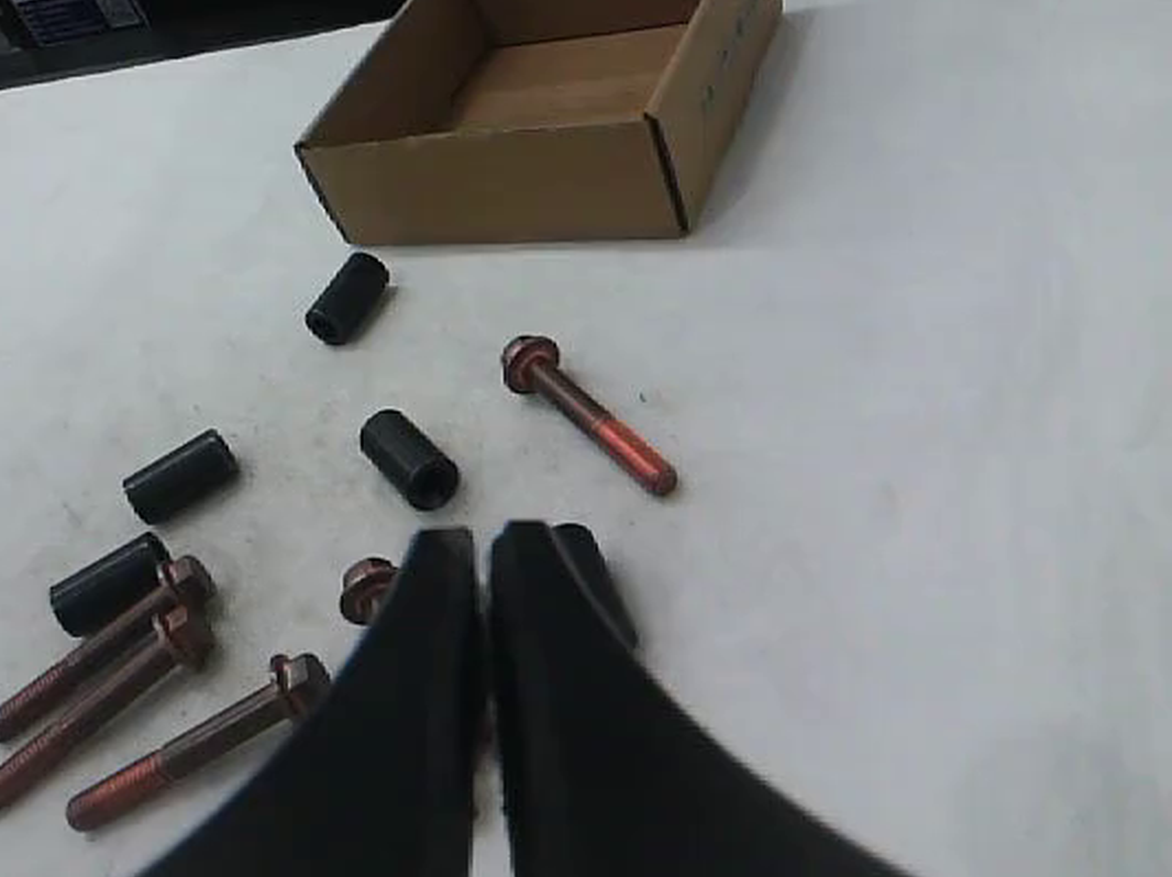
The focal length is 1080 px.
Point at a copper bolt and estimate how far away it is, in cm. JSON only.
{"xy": [183, 640], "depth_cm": 29.0}
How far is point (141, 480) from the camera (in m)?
0.34
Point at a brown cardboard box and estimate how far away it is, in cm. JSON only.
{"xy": [553, 91], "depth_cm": 47.4}
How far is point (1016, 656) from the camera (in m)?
0.22
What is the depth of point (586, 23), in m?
0.49
